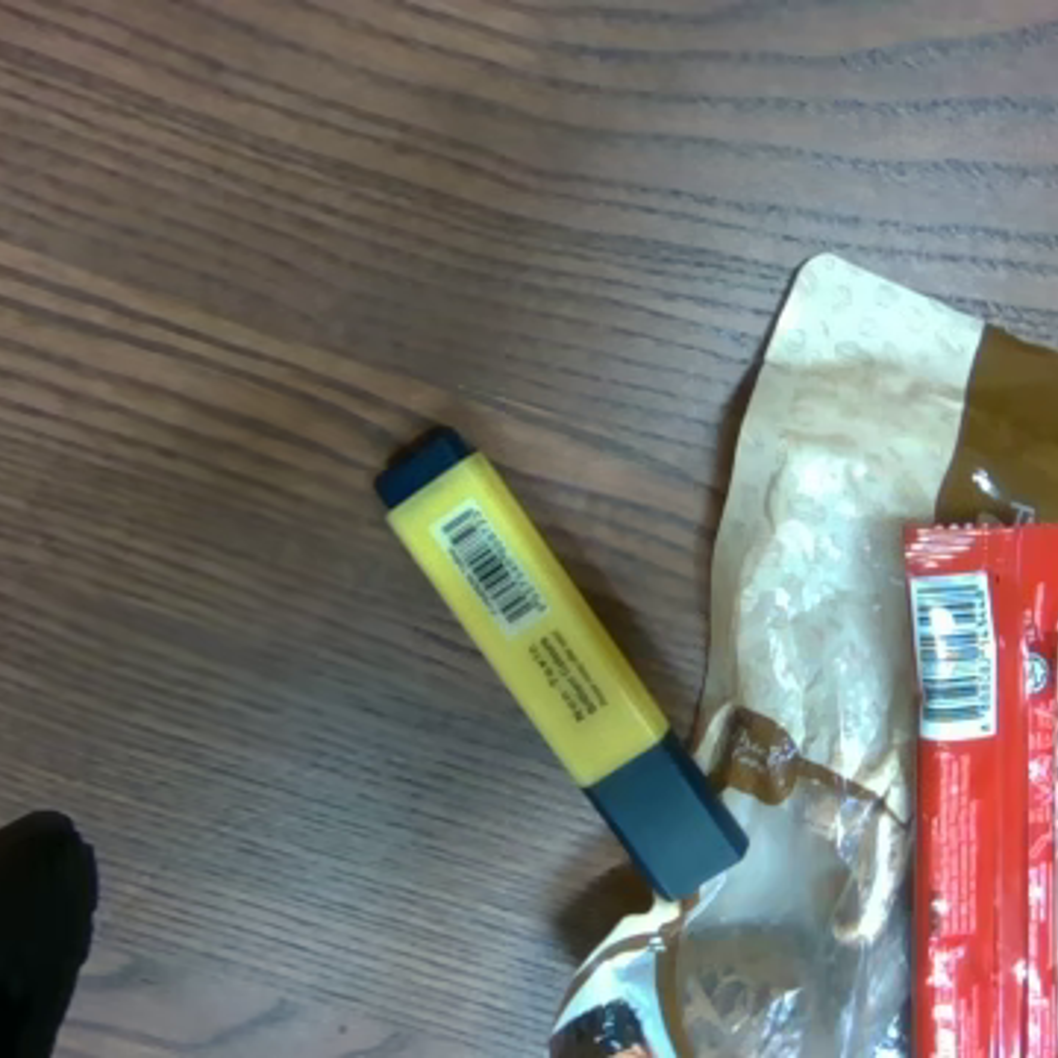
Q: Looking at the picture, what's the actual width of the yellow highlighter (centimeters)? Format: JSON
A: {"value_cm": 2.4}
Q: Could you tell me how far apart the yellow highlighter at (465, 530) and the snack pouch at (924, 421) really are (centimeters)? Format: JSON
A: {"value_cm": 10.0}
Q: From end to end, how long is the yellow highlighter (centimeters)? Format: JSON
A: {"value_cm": 11.6}
